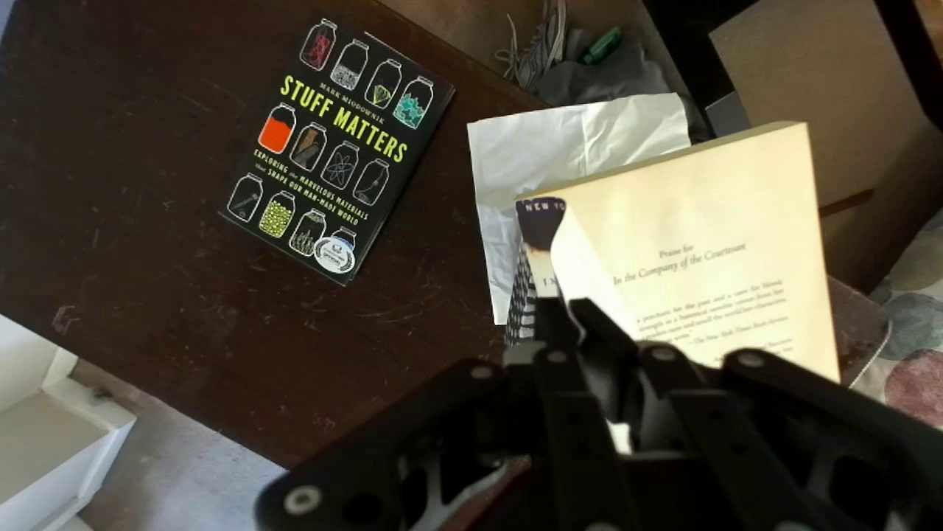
1. Would you mind estimating how wide the book @ x=342, y=135 is, in centimeters?
15.2 cm
2. Roughly how long would you say the book @ x=342, y=135 is, in centimeters?
22.5 cm
3. How far from the camera would you say the book @ x=342, y=135 is, in centimeters?
51.2 cm
